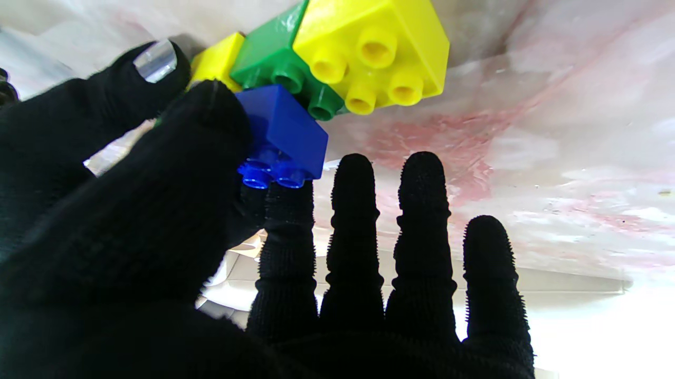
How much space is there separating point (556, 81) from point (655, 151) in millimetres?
64

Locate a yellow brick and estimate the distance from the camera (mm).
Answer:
(374, 52), 73 mm

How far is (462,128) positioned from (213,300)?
74.0cm

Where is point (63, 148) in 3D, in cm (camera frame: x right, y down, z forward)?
(-9.8, -1.5, 10.4)

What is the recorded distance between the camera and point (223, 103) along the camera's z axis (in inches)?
3.10

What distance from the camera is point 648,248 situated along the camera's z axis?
0.715ft

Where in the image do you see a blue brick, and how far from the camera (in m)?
(284, 137), 0.102 m

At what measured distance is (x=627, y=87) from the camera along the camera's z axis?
0.089 m

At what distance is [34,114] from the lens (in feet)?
0.321

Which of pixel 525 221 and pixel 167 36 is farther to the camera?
pixel 525 221

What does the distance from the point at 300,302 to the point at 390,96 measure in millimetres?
97

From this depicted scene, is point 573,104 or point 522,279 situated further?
point 522,279

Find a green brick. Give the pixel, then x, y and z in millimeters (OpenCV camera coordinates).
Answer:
(274, 62), at (-21, -42, 97)

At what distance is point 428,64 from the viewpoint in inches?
2.96

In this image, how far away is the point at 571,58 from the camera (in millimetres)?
85

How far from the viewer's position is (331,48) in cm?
7.6

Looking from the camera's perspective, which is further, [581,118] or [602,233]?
[602,233]

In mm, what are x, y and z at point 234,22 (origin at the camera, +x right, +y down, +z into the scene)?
(-36, -58, 102)

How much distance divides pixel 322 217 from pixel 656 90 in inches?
12.22

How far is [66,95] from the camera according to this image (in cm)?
10.7
